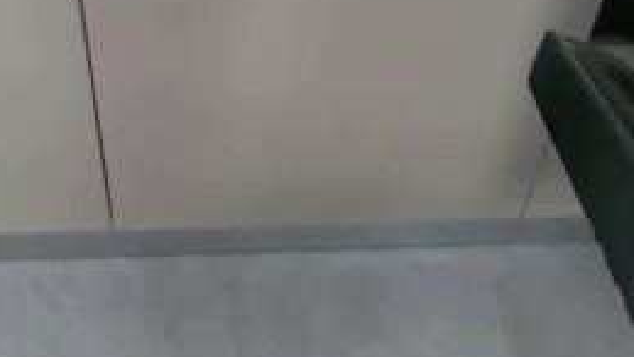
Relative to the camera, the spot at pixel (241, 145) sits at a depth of 69.7 centimetres.
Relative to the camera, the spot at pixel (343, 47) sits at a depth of 63.2 centimetres.
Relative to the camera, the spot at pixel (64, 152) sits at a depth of 66.5 centimetres.
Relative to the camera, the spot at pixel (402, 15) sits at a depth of 61.8 centimetres.
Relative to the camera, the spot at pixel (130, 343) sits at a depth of 79.1 centimetres.
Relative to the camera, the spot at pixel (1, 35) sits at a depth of 56.6 centimetres.
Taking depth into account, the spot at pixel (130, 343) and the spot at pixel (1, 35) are 35.7 centimetres apart.
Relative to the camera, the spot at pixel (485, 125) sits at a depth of 72.6 centimetres.
